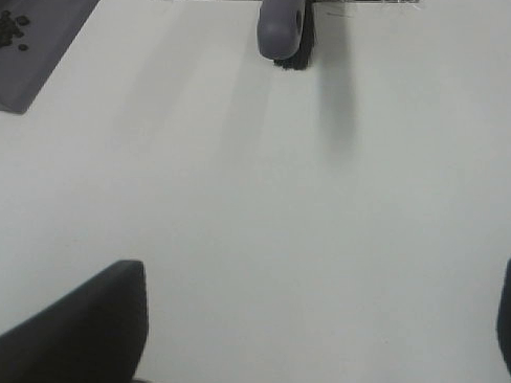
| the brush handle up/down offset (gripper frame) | Up 41 millimeters |
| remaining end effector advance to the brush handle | 254 millimeters |
